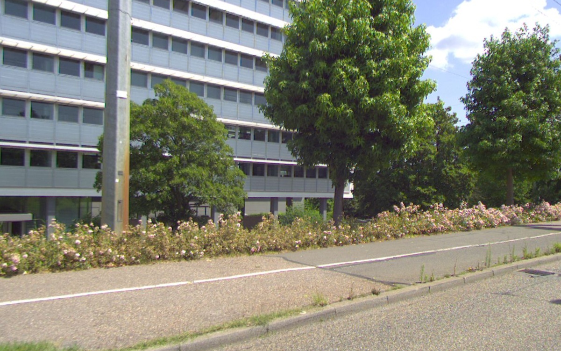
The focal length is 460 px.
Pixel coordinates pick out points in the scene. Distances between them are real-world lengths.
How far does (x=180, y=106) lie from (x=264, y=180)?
78.0 ft

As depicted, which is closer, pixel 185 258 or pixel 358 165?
pixel 185 258

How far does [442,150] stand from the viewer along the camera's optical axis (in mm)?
37684

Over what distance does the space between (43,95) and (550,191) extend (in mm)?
50785

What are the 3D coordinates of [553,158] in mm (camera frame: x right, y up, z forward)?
(11609, 685, 19560)

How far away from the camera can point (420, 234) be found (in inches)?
495

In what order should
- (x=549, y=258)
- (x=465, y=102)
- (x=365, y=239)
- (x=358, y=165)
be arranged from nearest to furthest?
1. (x=549, y=258)
2. (x=365, y=239)
3. (x=358, y=165)
4. (x=465, y=102)

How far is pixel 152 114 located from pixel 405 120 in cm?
1583

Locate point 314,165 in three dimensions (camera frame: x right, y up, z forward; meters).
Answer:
(0.99, 0.27, 13.52)

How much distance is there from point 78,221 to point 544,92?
1820cm

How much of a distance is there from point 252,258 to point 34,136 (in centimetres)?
3111

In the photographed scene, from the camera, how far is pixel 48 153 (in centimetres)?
3468

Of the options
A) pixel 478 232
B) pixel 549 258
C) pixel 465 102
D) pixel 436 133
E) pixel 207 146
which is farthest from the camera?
pixel 436 133

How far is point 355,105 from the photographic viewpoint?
1138cm

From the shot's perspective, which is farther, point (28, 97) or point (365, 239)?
point (28, 97)

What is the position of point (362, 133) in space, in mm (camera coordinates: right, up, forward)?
(2493, 1204, 14037)

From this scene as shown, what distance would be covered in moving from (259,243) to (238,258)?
2.70ft

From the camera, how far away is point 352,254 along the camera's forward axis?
29.6ft

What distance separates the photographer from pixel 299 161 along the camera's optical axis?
13.0 m

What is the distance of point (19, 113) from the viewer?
33.7m

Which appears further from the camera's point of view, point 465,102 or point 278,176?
point 278,176

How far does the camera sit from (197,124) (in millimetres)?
23518

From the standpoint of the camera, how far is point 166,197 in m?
25.1
